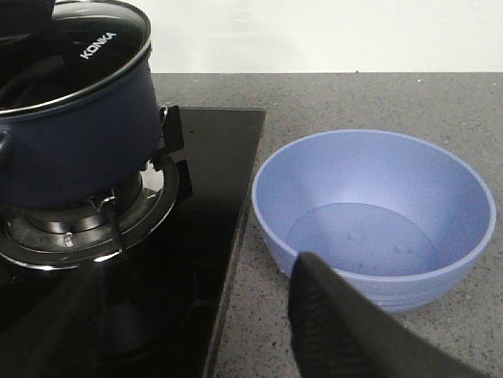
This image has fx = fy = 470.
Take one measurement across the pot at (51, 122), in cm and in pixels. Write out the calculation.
Actual span: about 12.3 cm
Edge pixels: (25, 39), (26, 206)
Span in pixels = sqrt((26 - 25)^2 + (206 - 39)^2) = 167 px
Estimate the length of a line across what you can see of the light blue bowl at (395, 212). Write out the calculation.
Actual span: about 14.7 cm
Edge pixels: (257, 173), (481, 252)
Span in pixels = sqrt((481 - 257)^2 + (252 - 173)^2) = 238 px
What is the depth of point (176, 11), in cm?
60.6
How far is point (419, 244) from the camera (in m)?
0.339
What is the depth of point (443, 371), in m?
0.067
